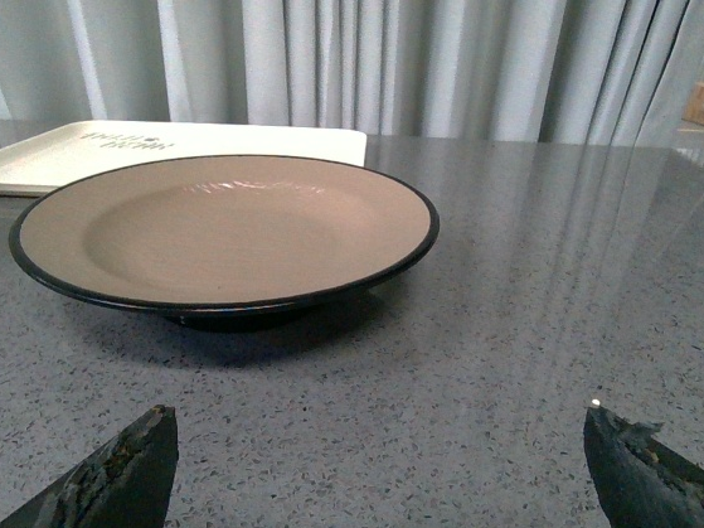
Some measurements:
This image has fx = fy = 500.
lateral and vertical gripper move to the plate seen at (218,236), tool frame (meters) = left by 0.079, down by 0.049
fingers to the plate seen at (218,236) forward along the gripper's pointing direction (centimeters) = 22.1
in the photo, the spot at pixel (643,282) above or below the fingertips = above
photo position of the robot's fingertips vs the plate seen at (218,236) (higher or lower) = lower
